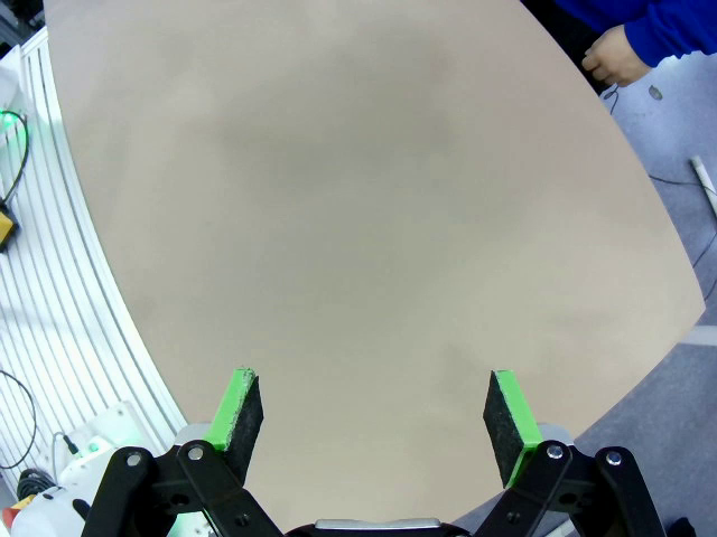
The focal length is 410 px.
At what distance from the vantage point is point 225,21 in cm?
41.2

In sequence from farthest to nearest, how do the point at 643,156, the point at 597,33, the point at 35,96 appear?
the point at 643,156, the point at 35,96, the point at 597,33

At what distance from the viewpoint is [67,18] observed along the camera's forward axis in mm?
415

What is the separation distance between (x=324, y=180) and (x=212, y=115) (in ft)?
0.494

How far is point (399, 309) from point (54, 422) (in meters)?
0.601

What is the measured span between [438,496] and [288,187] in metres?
0.353

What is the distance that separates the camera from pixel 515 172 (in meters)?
0.401

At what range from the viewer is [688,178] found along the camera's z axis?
4.387ft

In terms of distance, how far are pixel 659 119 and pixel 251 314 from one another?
1.889m

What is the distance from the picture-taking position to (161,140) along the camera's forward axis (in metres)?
0.398

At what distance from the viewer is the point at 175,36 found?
410mm

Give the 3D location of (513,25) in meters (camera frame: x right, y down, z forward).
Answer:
(0.193, -0.320, 0.417)

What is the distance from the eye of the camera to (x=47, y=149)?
546 millimetres

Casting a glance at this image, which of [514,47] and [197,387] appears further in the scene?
[514,47]

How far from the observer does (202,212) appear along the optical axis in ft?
1.288

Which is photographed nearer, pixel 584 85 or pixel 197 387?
pixel 197 387

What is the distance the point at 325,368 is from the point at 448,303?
0.443 ft

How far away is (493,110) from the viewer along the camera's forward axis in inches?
15.99

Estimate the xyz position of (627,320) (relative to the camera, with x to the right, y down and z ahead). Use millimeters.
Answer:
(304, 48, 390)

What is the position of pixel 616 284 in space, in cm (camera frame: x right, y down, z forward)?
(28.8, 0.8, 39.3)

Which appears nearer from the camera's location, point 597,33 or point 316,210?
point 316,210

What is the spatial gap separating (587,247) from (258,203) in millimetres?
354

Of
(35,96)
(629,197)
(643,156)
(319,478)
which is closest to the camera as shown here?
(319,478)
